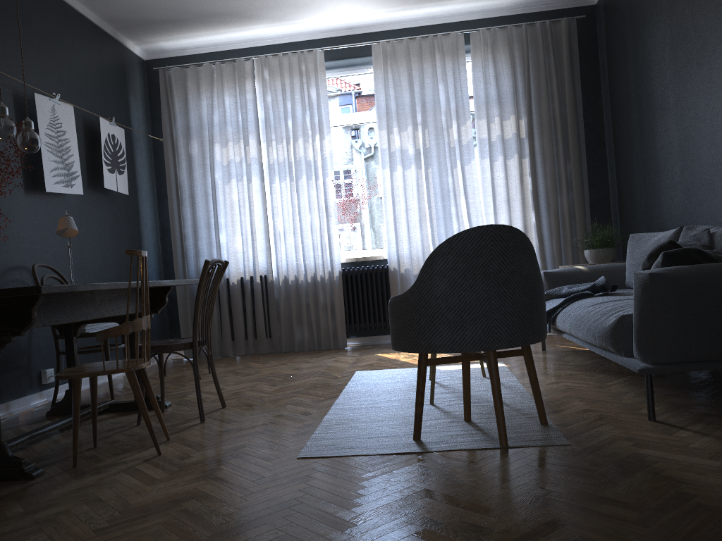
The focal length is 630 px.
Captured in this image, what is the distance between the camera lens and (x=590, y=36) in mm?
5692

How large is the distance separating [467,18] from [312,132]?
5.84 feet

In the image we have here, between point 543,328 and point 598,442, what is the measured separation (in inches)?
18.0

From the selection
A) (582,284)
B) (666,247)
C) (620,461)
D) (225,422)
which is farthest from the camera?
(582,284)

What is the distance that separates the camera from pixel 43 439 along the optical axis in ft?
9.91

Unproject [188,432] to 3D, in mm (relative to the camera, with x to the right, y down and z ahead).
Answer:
(-808, 712, 2931)

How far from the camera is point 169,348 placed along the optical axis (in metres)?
3.14

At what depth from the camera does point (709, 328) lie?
2.35 meters

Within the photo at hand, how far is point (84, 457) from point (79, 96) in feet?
10.9

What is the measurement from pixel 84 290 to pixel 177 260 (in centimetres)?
359

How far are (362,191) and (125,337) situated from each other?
3.45 meters

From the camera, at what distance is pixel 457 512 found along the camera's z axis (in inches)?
67.2

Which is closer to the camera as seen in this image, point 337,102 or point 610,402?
point 610,402

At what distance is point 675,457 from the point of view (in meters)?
2.01

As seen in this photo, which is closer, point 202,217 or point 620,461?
point 620,461

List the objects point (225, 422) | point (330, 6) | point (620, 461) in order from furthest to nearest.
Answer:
point (330, 6) → point (225, 422) → point (620, 461)

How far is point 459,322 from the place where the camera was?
2.27 meters

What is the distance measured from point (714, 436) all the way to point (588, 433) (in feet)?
1.37

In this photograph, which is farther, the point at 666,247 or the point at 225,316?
the point at 225,316

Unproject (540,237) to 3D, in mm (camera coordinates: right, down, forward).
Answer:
(1595, -386, 5556)

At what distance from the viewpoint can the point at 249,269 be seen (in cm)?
591

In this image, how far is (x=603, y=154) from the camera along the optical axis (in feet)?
18.7

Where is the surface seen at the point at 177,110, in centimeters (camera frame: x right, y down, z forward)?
(-174, -161, 592)
